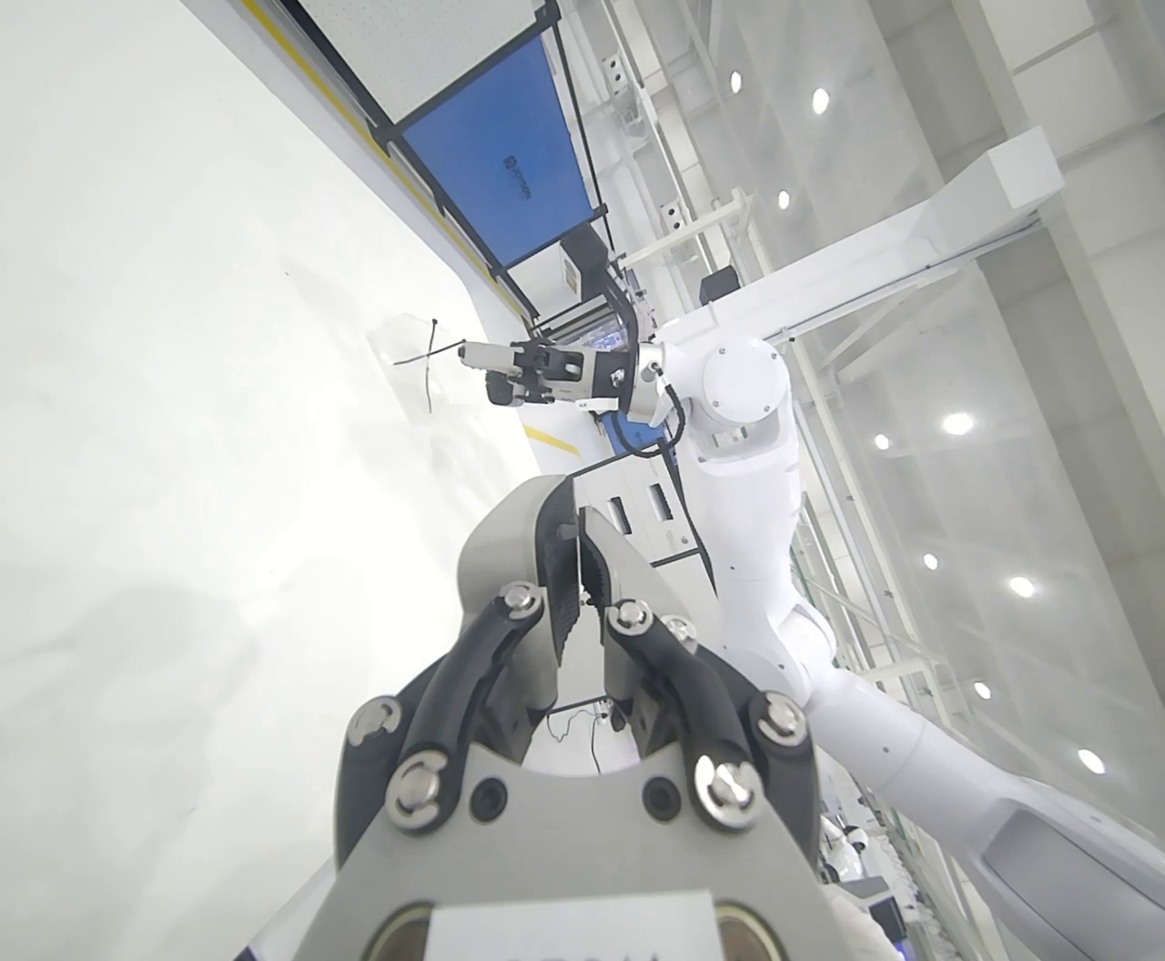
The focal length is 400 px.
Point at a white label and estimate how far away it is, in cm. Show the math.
Location: (644, 925)
Edge pixels: (430, 925), (715, 925)
Apparent size = 715 - 430 = 285 px
Real size: about 3.3 cm
Distance from the camera = focal length * real size / apparent size = 400 * 3.3 / 285 = 4.6 cm
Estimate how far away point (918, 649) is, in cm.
390.2
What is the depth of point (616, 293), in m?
0.356
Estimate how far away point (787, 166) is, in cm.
359.5
